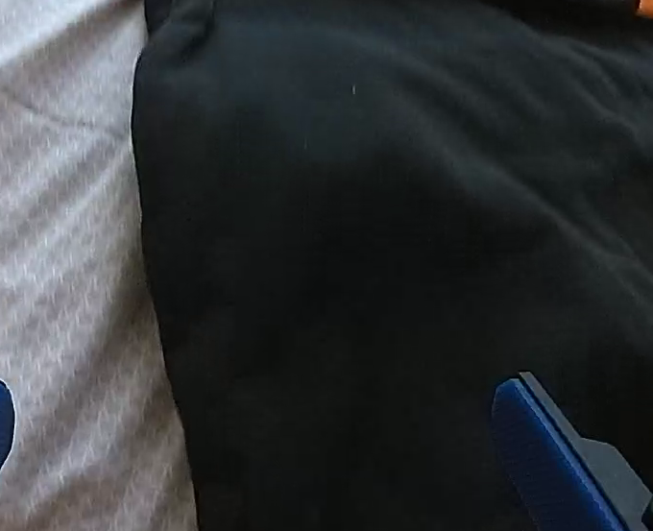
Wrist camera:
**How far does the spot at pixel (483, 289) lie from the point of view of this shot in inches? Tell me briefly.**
The spot at pixel (483, 289) appears at a camera distance of 6.6 inches.

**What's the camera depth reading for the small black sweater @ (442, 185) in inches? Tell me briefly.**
In camera coordinates, the small black sweater @ (442, 185) has a depth of 6.7 inches.

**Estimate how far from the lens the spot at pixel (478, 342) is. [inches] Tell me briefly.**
The spot at pixel (478, 342) appears at a camera distance of 6.3 inches.

